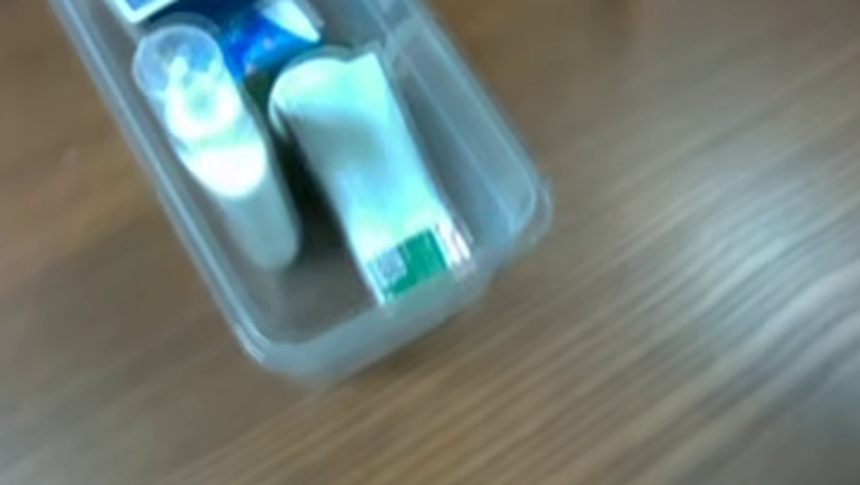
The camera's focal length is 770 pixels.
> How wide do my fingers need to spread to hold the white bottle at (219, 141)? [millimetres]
approximately 31 millimetres
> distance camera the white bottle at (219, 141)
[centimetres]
approximately 28.5 centimetres
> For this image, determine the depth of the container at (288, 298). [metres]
approximately 0.380 metres
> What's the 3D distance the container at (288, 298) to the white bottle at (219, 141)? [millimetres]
approximately 111 millimetres
